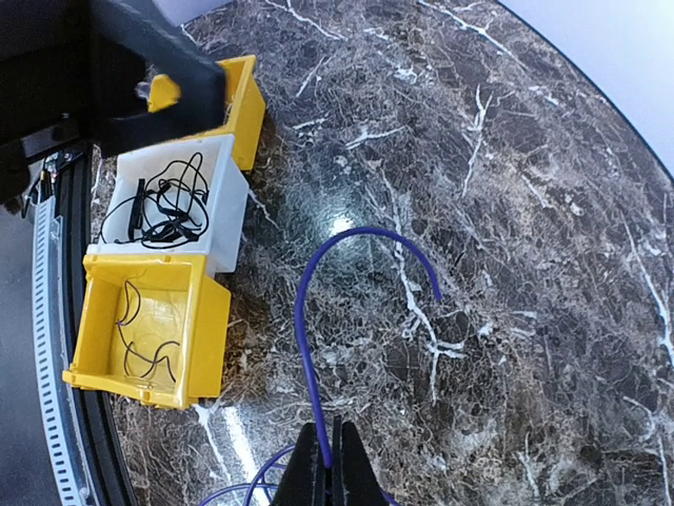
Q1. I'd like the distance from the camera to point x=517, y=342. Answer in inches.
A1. about 11.0in

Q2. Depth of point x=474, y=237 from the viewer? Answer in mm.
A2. about 321mm

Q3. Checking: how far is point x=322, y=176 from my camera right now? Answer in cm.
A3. about 37.3cm

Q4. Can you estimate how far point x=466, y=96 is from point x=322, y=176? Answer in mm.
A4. about 204mm

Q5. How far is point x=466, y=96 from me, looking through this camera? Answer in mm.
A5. about 386mm

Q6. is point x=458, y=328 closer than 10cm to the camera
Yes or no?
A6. no

